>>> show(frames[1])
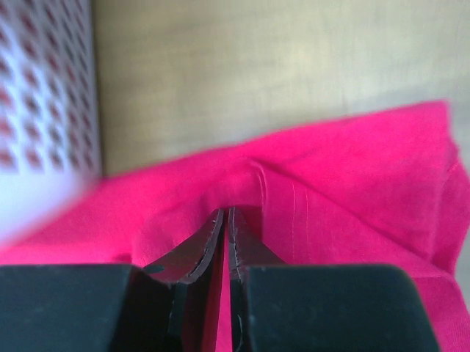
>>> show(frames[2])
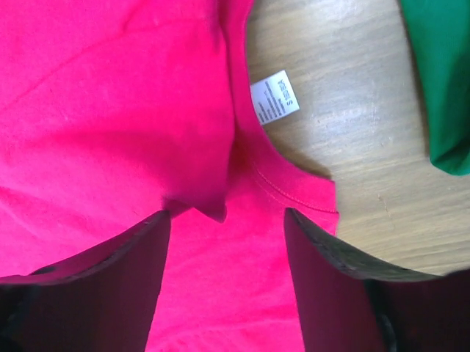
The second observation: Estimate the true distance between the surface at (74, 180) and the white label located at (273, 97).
Around 12.6 cm.

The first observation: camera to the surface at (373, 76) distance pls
Around 14.0 cm.

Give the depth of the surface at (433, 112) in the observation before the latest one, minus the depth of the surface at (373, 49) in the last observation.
-2.2 cm.

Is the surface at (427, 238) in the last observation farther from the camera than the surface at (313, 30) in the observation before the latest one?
Yes.

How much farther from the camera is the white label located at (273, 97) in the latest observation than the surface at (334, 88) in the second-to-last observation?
2.5 cm.

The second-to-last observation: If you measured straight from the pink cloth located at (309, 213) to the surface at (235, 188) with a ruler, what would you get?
Around 4.0 cm.

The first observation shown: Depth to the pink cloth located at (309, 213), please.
Around 14.8 cm.

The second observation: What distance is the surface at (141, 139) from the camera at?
Around 16.1 cm.

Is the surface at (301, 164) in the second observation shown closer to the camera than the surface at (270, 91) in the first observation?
No.

